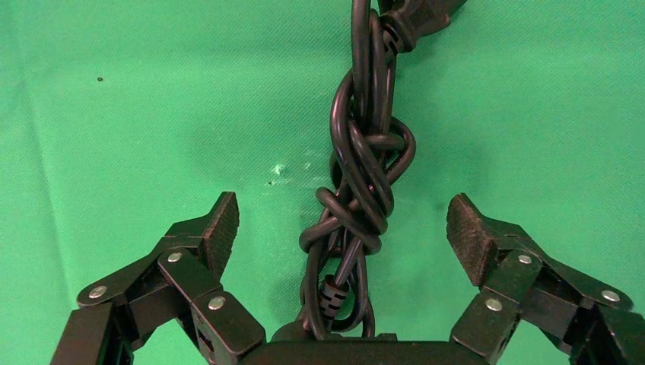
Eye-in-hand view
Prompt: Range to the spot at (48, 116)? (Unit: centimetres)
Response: 18.7 cm

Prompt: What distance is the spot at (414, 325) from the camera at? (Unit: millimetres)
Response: 200 mm

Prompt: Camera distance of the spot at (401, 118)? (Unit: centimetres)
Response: 17.1 cm

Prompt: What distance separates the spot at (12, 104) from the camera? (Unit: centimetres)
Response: 18.8 cm

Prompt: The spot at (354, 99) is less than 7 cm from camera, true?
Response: no

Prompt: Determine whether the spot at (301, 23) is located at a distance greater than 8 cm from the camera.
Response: yes

